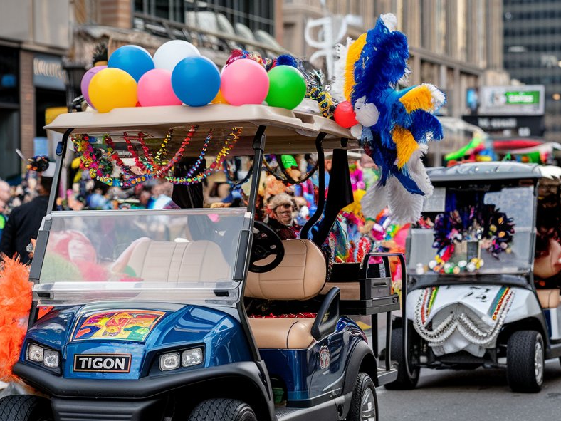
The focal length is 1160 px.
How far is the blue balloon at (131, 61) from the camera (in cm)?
680.1
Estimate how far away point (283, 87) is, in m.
6.727
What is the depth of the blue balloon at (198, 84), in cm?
637.5
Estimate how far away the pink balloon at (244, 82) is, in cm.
648.0
